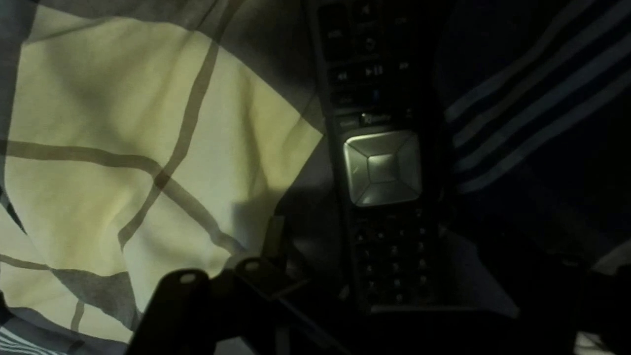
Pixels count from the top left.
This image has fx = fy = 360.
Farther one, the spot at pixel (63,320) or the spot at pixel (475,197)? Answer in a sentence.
Given the spot at pixel (63,320) and the spot at pixel (475,197), the farther one from the lens is the spot at pixel (63,320).
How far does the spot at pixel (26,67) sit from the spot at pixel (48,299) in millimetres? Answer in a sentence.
A string stretched from the spot at pixel (48,299) to the spot at pixel (26,67) would measure 316 mm.
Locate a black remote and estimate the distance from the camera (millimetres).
(381,167), 162 mm
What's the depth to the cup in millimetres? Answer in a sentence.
I can't see the cup here.
